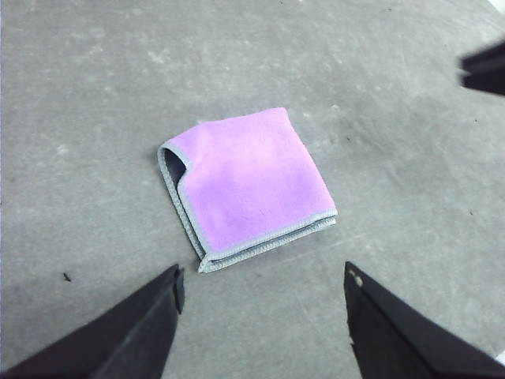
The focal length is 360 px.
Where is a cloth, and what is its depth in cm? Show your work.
Position in the image: (248, 189)
Edges: (222, 120), (271, 249)
Apparent size = √((271 − 222)² + (249 − 120)²) = 138 px
True size ≈ 12.4 cm
Distance from the camera = focal length × true size ÷ apparent size = 360 × 12.4 ÷ 138 = 32.3 cm
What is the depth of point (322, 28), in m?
0.524
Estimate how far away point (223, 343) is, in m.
0.262
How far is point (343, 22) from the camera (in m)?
0.554
